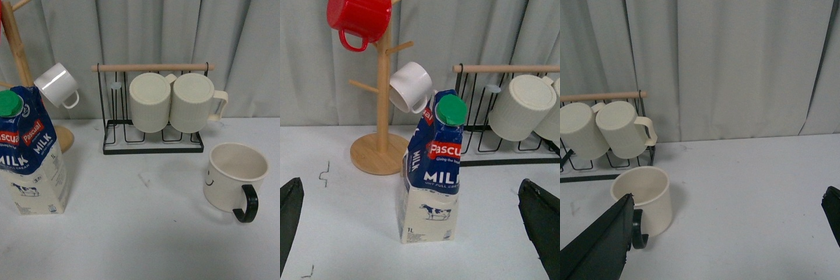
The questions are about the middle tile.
[request] The milk at (432, 174) sideways from the fingers: how far?
A. left by 4.5 centimeters
B. right by 4.5 centimeters
[reply] B
[request] The milk at (432, 174) — how far ahead of the fingertips along the approach axis?
A. 4.6 centimeters
B. 6.7 centimeters
C. 14.0 centimeters
D. 9.7 centimeters
[reply] C
